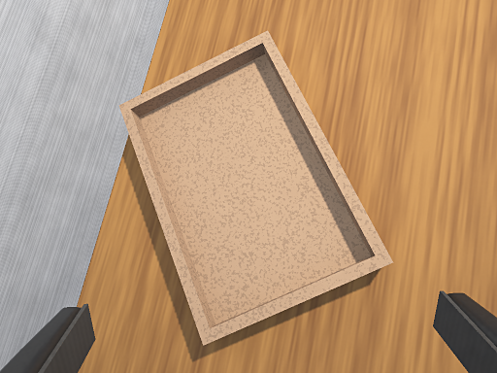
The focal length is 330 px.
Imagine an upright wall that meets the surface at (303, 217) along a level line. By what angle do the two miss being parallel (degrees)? Approximately 90 deg
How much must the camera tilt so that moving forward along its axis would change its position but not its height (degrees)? Approximately 74 deg
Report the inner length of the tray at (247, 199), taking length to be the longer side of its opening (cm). Approximately 16.2 cm
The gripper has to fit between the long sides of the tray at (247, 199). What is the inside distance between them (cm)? Approximately 10.8 cm
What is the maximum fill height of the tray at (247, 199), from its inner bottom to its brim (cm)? Approximately 1.4 cm
